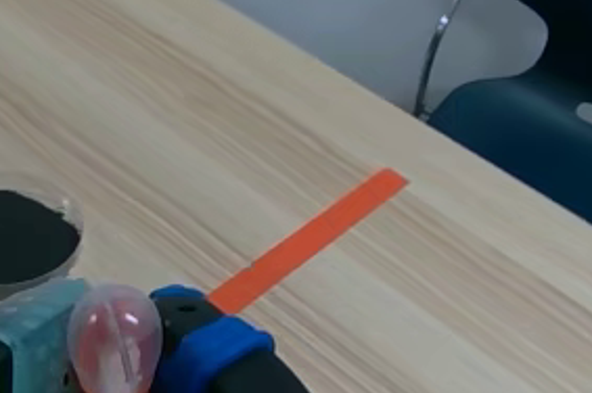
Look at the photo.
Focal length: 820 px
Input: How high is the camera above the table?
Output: It's 35.0 cm up.
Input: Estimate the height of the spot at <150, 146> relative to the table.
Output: Its height is 0.0 cm.
